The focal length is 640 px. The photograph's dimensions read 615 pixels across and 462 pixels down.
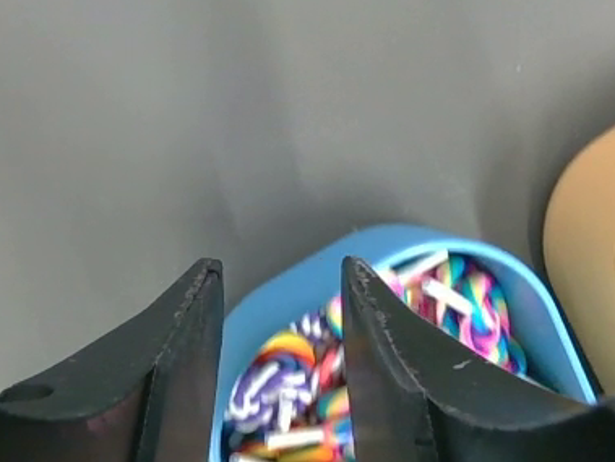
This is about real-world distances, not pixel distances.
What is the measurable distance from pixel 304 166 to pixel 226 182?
24 millimetres

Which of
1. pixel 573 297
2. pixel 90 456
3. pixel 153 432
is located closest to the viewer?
pixel 90 456

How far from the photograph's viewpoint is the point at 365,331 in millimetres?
101

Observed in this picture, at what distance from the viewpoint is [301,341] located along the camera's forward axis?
0.564 feet

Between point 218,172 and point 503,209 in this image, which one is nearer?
point 218,172

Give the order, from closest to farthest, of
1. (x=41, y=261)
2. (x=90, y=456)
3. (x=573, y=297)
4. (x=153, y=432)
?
1. (x=90, y=456)
2. (x=153, y=432)
3. (x=41, y=261)
4. (x=573, y=297)

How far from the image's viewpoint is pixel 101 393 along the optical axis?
0.073 metres

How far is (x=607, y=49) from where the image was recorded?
21.3 centimetres

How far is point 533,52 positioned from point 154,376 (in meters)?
0.173

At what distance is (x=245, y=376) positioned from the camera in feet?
0.559

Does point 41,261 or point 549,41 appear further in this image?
point 549,41

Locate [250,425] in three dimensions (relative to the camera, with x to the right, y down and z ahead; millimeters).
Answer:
(-16, 53, 175)

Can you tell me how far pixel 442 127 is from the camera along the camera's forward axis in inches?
7.93

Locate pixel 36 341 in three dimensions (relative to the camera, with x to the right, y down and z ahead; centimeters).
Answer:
(-7.8, 3.2, 18.0)

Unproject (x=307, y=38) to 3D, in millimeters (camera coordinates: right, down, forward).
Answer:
(0, -57, 185)

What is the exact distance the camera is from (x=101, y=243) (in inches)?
7.08

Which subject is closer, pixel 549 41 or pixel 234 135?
pixel 234 135

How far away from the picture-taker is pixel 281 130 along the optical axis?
0.188m

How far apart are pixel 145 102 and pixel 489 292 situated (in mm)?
113

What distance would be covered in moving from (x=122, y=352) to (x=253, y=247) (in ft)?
0.338

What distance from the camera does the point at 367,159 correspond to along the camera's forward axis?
19.7 cm

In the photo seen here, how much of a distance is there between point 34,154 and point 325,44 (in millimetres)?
89

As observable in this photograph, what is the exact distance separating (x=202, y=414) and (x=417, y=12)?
14.0 centimetres
